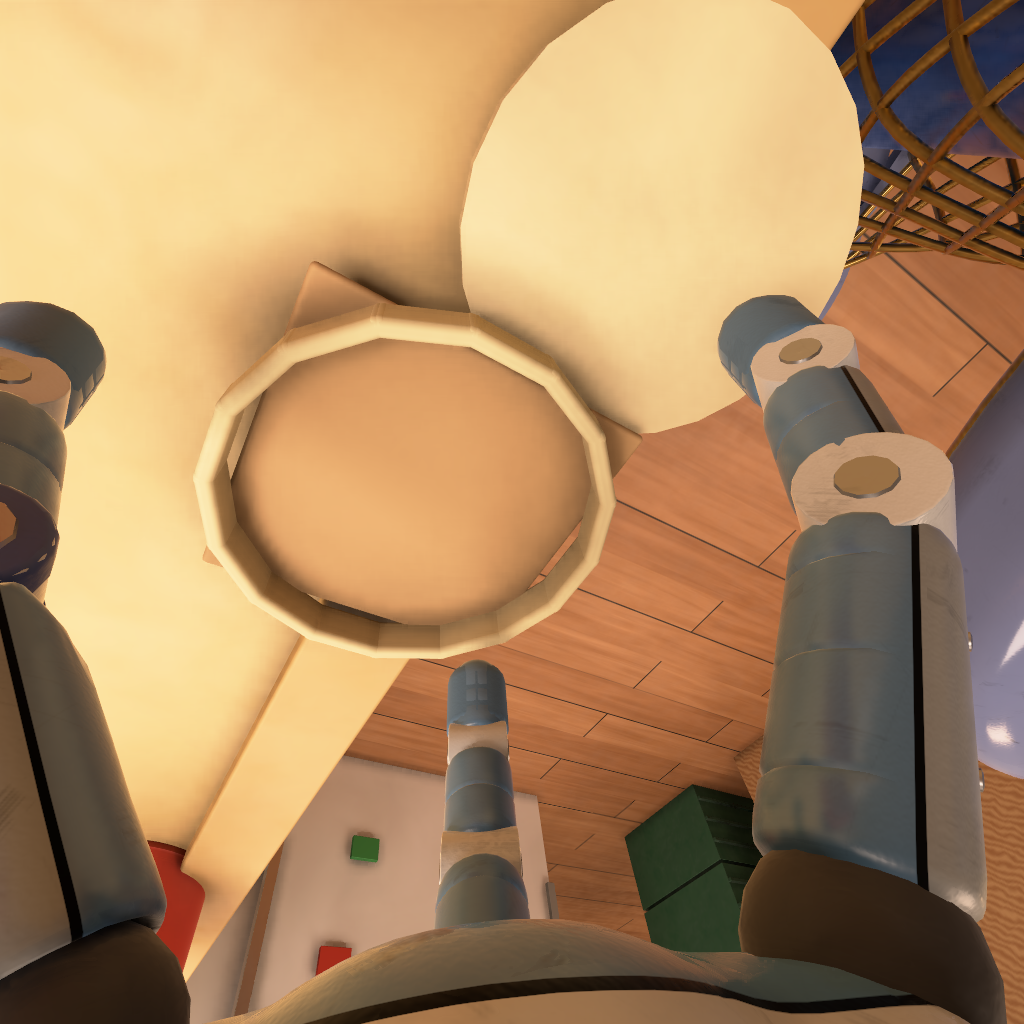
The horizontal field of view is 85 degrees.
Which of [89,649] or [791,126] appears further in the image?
[89,649]

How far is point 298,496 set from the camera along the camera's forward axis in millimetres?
163

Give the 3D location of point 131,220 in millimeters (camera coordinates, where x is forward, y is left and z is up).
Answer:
(132, 90, 69)

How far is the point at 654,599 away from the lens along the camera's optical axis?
1.55 meters

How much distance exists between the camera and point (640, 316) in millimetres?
147

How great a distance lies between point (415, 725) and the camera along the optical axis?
5.789 ft

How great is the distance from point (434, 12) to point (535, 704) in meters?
1.80

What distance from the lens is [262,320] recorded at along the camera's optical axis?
0.15 meters

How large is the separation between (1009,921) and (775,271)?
6.150 ft

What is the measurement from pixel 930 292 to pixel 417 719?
169.5cm

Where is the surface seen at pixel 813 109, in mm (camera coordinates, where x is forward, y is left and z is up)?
(125, -67, 90)

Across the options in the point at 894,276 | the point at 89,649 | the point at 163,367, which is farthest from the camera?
the point at 894,276

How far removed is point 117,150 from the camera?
12.4 cm

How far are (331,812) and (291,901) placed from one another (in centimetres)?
24.7

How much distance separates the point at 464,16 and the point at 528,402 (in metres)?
0.08

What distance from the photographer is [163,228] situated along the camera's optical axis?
133mm

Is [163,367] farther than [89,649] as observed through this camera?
No

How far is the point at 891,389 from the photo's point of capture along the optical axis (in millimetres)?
1242

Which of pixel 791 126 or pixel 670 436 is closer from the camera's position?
pixel 791 126

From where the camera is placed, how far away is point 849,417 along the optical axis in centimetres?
8.0

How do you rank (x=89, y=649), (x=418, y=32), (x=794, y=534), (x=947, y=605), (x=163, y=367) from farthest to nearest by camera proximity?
1. (x=794, y=534)
2. (x=89, y=649)
3. (x=163, y=367)
4. (x=418, y=32)
5. (x=947, y=605)

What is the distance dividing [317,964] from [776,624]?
1509mm

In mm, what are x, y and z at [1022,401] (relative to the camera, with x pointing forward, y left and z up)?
(243, -222, 48)
